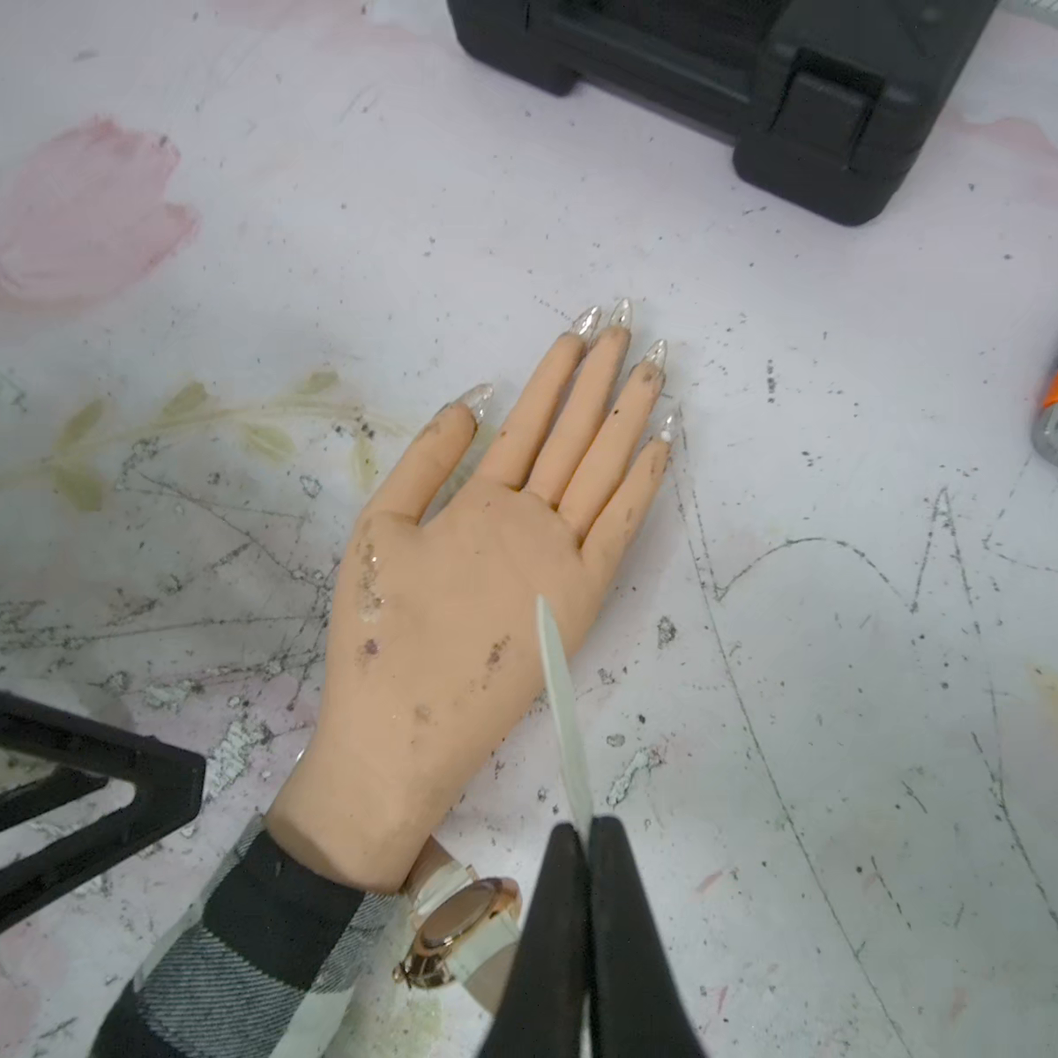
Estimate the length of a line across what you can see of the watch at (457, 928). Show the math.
Actual size ≈ 3.6 cm
Endpoints: (439, 986), (475, 873)
Size in the image = √((475 - 439)² + (986 - 873)²) = 119 px
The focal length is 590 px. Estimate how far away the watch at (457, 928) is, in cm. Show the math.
Depth = focal length · actual size / size in the image = 590 · 3.6 / 119 = 17.8 cm
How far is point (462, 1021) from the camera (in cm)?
18.7
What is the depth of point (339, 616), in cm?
18.5
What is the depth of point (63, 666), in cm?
22.4
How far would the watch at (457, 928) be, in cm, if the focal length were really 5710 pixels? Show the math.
Depth = focal length · actual size / size in the image = 5710 · 3.6 / 119 = 172.7 cm
